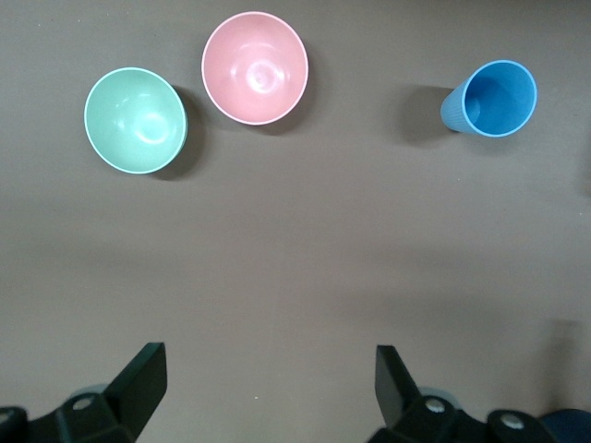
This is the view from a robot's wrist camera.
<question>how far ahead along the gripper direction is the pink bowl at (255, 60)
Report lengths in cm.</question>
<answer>roughly 35.4 cm</answer>
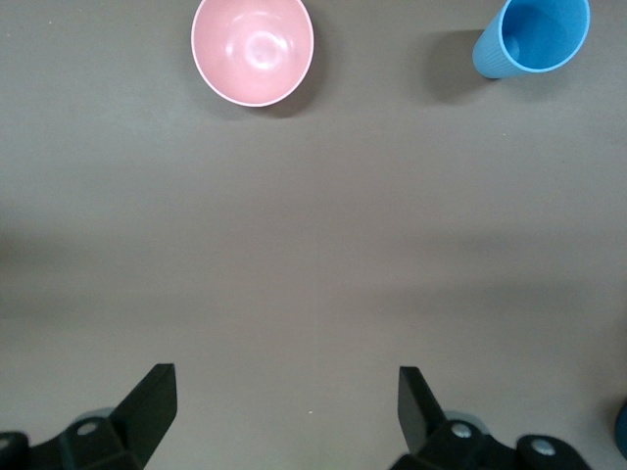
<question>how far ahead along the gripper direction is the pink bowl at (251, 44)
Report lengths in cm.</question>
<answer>roughly 32.2 cm</answer>
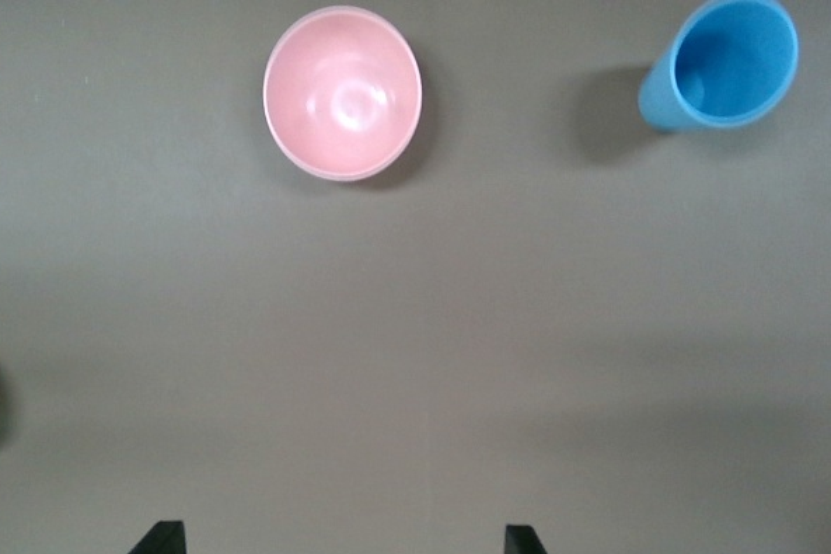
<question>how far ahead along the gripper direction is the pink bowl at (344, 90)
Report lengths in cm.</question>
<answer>roughly 36.0 cm</answer>
